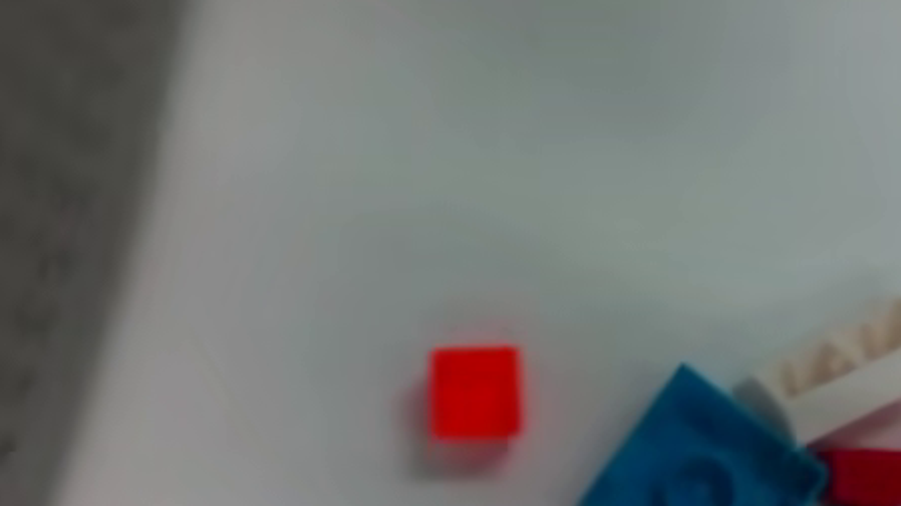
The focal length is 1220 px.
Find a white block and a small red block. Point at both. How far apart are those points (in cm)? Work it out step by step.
White block: at (875, 360), depth ~ 20.9 cm
Small red block: at (474, 382), depth ~ 21.1 cm
Difference in the image plane ~ 6.9 cm
Depth difference = 21.1 - 20.9 = 0.2 cm
Total distance = sqrt(difference in the image plane**2 + depth difference**2) = sqrt(6.9**2 + 0.2**2) = 6.9 cm
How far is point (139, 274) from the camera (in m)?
0.225
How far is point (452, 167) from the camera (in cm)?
22.8
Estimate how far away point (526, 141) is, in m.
0.228
